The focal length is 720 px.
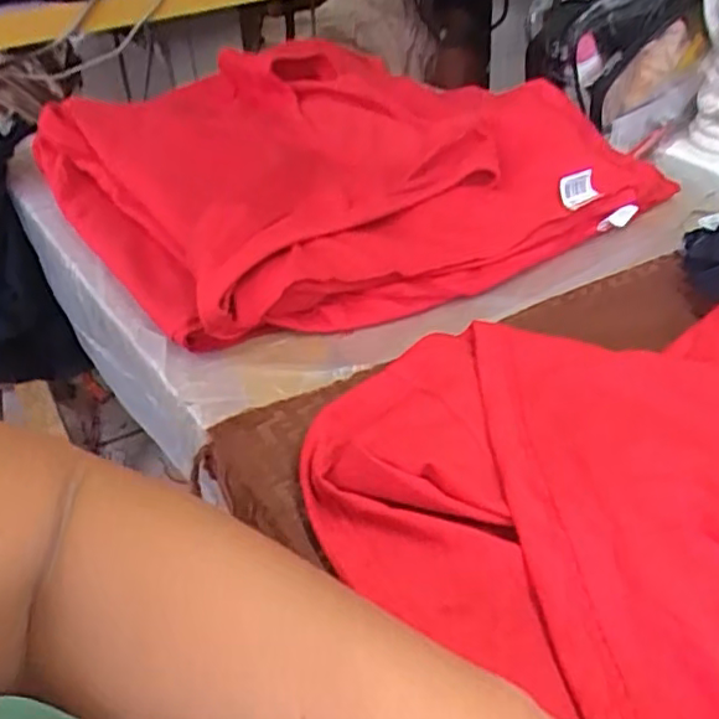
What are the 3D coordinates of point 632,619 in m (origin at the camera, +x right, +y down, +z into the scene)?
(0.117, 0.111, 0.309)

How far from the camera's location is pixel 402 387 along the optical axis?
43.0 centimetres

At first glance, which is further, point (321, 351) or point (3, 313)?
point (3, 313)

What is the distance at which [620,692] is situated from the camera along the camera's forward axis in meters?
0.29

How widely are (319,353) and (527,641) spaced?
24.2 centimetres

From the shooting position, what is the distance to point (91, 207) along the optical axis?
2.228 feet

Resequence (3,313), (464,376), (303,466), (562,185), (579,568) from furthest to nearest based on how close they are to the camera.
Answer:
(3,313) → (562,185) → (464,376) → (303,466) → (579,568)

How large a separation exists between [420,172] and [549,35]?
0.21m

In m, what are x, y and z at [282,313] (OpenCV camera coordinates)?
(-0.052, -0.031, 0.489)

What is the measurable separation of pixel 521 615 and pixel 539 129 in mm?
430

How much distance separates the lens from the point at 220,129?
66.9cm

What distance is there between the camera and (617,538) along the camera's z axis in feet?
1.09

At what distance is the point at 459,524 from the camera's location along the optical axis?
1.150 ft

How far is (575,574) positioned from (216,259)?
336 mm

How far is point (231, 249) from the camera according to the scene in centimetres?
51.3

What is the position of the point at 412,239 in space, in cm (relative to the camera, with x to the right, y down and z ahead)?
(3.9, -8.8, 53.0)

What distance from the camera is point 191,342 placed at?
48.3 centimetres

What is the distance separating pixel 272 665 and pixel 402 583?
123 millimetres

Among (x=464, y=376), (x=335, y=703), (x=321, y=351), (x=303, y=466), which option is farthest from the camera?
(x=321, y=351)

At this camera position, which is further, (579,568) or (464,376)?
(464,376)

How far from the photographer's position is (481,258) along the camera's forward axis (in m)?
0.54

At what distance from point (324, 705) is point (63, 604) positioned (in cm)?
9.5

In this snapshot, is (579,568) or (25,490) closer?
(25,490)
